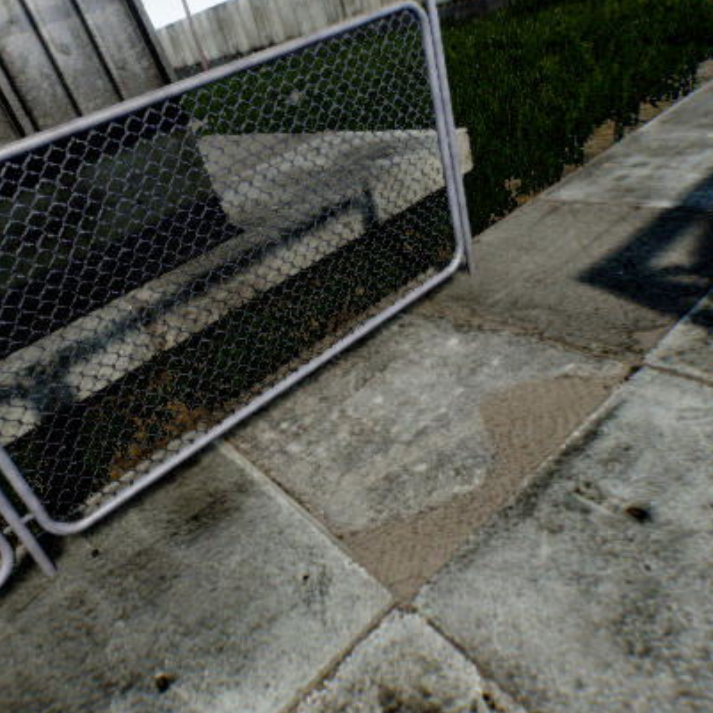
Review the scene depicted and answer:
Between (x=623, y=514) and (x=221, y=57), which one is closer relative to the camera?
(x=623, y=514)

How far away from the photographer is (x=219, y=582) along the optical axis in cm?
290

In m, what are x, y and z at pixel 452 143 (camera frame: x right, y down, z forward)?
(0.70, -1.62, 4.29)

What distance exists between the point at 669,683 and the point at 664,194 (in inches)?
171

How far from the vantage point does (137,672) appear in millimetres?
2591

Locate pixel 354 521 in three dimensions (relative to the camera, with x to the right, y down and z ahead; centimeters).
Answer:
(-3, 84, 305)

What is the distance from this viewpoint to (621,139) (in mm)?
6730

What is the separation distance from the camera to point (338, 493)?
3230mm

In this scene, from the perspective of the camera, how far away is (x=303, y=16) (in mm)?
26927

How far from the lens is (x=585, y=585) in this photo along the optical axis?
257cm

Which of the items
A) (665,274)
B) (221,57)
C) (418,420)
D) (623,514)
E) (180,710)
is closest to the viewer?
(180,710)

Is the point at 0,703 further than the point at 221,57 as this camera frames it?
No

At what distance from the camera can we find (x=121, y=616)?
112 inches

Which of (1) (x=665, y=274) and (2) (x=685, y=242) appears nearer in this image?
(1) (x=665, y=274)

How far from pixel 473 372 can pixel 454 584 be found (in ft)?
4.96

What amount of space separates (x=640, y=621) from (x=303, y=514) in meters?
1.55

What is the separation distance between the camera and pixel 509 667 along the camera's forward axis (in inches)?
93.0

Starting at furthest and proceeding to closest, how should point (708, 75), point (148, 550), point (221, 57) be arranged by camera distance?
point (221, 57) > point (708, 75) > point (148, 550)

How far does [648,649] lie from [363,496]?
4.44 feet

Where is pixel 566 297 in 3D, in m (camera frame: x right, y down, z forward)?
(1.48, -0.45, 4.33)

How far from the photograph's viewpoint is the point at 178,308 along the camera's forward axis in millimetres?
4990

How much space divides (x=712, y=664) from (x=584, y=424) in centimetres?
125

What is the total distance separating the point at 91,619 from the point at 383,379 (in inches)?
87.8
